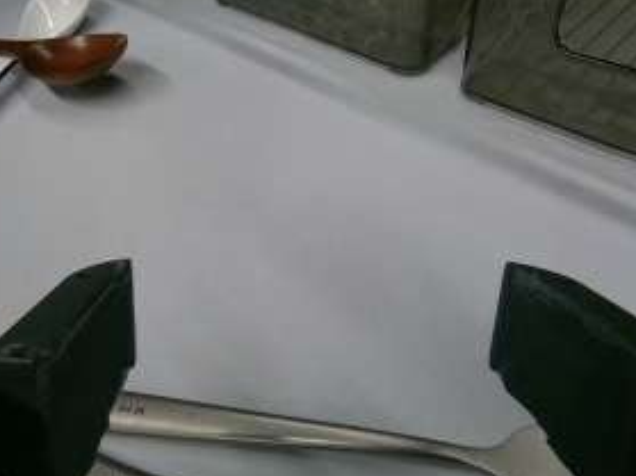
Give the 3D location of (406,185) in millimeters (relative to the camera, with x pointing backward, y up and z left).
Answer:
(-189, 19, -32)

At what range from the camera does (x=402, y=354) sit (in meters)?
0.146

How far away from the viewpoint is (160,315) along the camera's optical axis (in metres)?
0.159

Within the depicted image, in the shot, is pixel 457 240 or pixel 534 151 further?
pixel 534 151

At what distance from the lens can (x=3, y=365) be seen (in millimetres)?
56

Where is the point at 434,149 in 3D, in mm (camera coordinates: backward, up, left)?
(-201, 35, -45)

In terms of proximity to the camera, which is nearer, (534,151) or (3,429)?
(3,429)

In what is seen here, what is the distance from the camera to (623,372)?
68 mm

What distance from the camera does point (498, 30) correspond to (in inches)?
7.59

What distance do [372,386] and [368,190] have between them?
0.077m

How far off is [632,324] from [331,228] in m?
0.113

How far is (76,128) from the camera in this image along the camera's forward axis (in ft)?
0.752

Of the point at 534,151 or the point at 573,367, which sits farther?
the point at 534,151

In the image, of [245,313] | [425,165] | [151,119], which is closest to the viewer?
[245,313]

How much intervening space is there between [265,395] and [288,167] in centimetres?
9.5

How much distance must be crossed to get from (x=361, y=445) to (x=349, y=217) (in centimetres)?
8.1

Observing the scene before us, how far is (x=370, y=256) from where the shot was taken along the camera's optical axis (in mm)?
170

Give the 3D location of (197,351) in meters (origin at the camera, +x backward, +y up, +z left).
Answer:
(-0.150, -0.035, 0.038)

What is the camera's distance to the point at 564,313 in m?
0.079

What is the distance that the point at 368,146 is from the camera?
20.5 cm

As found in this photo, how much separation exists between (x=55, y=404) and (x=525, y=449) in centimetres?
11.3

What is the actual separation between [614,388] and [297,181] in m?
0.141

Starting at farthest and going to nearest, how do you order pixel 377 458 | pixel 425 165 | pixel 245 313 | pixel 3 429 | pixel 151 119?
1. pixel 151 119
2. pixel 425 165
3. pixel 245 313
4. pixel 377 458
5. pixel 3 429
